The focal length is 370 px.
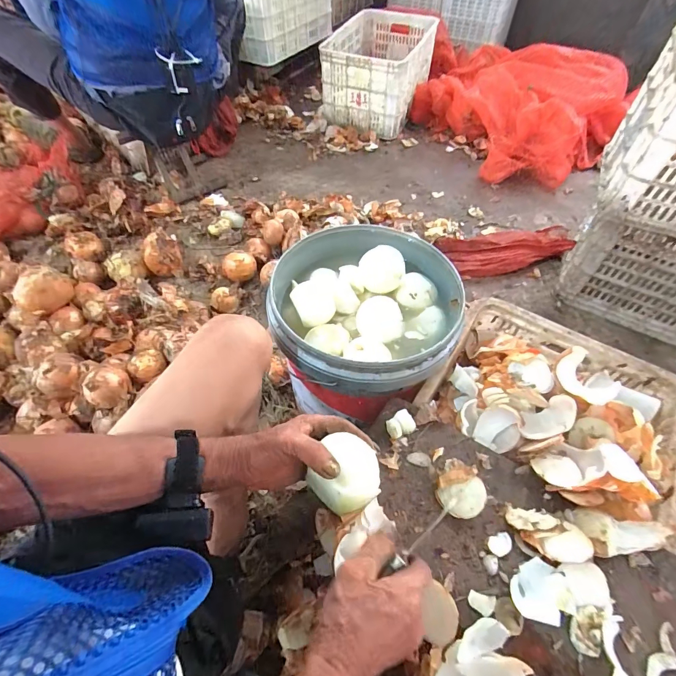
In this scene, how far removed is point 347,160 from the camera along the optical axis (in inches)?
57.21

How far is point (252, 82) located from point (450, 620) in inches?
78.03

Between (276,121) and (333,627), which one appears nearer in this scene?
(333,627)

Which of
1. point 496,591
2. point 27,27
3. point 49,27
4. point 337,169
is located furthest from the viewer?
point 337,169

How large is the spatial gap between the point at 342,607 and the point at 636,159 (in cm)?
88.8

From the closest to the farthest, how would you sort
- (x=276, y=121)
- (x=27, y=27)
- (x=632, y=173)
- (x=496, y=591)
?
(x=496, y=591)
(x=632, y=173)
(x=27, y=27)
(x=276, y=121)

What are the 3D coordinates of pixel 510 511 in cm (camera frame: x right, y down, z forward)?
(21.2, 21.3, 46.5)

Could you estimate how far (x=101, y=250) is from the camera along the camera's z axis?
1.081 m

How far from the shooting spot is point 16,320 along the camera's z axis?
0.905 m

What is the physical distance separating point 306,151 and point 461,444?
4.365 ft

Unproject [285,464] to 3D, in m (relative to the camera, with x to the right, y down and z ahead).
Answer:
(-0.056, 0.134, 0.398)

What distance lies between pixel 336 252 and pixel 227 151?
39.56 inches

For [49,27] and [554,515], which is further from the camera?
[49,27]

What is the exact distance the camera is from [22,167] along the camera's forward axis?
3.741 feet

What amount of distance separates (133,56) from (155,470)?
41.48 inches

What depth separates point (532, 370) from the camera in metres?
0.583

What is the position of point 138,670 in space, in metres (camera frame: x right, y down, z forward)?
(-0.126, 0.209, 0.238)

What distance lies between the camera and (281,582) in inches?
25.50

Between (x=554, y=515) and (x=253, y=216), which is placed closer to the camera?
(x=554, y=515)

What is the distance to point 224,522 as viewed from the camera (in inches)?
21.76

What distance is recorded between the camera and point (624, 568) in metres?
0.433

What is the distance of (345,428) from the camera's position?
0.437 metres

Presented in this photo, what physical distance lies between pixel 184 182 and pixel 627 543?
4.851 feet
